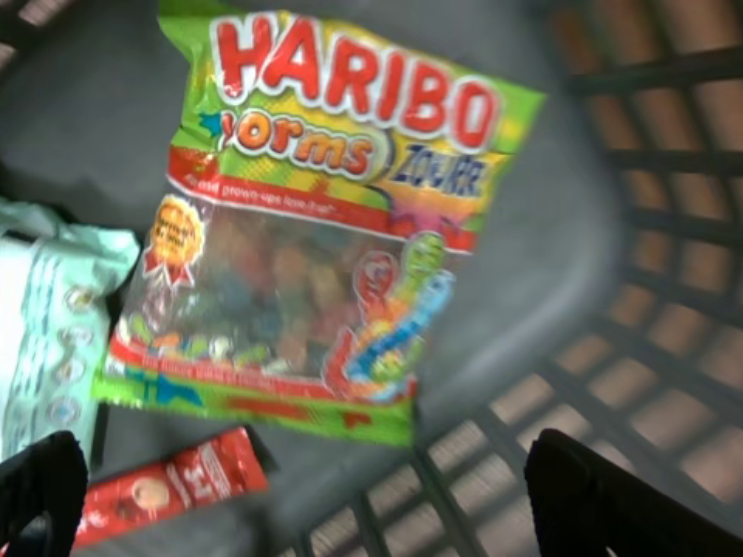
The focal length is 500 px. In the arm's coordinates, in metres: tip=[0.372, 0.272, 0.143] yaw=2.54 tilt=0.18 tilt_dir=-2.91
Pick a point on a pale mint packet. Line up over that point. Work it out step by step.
Pale mint packet: pixel (6, 277)
Where the gripper would land: (276, 284)
Offset right in the picture ≈ -0.092 m
Offset up in the picture ≈ 0.007 m
Picture right, in the arm's axes = (cos(yaw), sin(yaw)) = (cos(2.54), sin(2.54)) = (-0.824, 0.566)
Picture up, in the arm's axes = (-sin(yaw), cos(yaw)) = (-0.566, -0.824)
Move = offset right × picture right + offset up × picture up = -0.092 × (-0.824, 0.566) + 0.007 × (-0.566, -0.824) = (0.072, -0.058) m
Goal = tip + move = (0.372, 0.272) + (0.072, -0.058) = (0.444, 0.214) m
Length of the move = √(0.072² + (-0.058)²) = 0.092 m
Lined up to begin with (within 0.02 m)? 0.092 ≥ 0.02, so no
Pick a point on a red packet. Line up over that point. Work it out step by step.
Red packet: pixel (212, 472)
Where the gripper would land: (276, 284)
Offset right in the picture ≈ -0.030 m
Offset up in the picture ≈ -0.101 m
Picture right, in the arm's axes = (cos(yaw), sin(yaw)) = (cos(2.54), sin(2.54)) = (-0.824, 0.566)
Picture up, in the arm's axes = (-sin(yaw), cos(yaw)) = (-0.566, -0.824)
Move = offset right × picture right + offset up × picture up = -0.030 × (-0.824, 0.566) + (-0.101) × (-0.566, -0.824) = (0.082, 0.066) m
Goal = tip + move = (0.372, 0.272) + (0.082, 0.066) = (0.454, 0.338) m
Length of the move = √(0.082² + 0.066²) = 0.105 m
Lined up to begin with (within 0.02 m)? 0.105 ≥ 0.02, so no
